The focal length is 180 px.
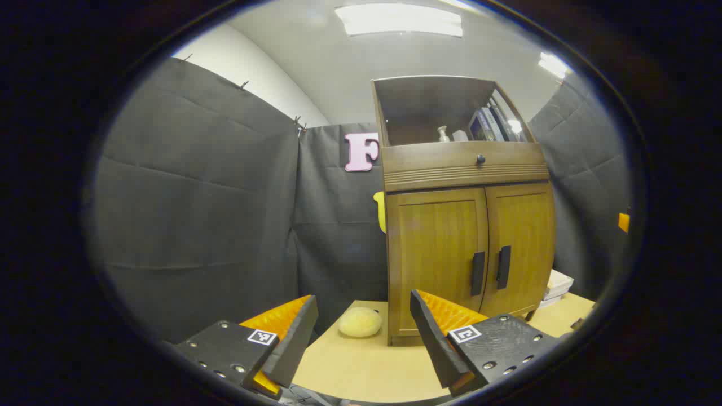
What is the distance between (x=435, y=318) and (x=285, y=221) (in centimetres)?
88.4

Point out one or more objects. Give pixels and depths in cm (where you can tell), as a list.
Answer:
- pale round plush [360, 322]: 39.1 cm
- round knob [480, 159]
- dark vertical handle [478, 273]: 32.8 cm
- brown wooden shoe cabinet [462, 225]: 40.1 cm

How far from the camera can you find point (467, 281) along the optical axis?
1.162 feet

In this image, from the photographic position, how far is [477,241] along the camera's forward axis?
379 millimetres

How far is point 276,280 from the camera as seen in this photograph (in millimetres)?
761

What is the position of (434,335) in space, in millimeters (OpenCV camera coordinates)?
(40, 79, 66)

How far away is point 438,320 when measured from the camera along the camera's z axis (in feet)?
0.27

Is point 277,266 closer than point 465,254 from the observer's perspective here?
No

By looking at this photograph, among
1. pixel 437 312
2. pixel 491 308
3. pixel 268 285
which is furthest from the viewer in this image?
pixel 268 285

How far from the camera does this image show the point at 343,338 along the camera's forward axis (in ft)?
1.22

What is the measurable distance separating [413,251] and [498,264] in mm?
236

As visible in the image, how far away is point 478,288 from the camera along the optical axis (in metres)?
0.32

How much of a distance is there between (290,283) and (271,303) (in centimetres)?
17.1

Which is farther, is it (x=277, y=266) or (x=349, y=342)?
(x=277, y=266)

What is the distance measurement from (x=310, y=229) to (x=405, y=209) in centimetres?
54.5

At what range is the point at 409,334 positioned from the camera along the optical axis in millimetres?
347

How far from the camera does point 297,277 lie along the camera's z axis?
32.26 inches

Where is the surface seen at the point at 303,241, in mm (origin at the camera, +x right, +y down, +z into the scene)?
(-273, 193, 827)
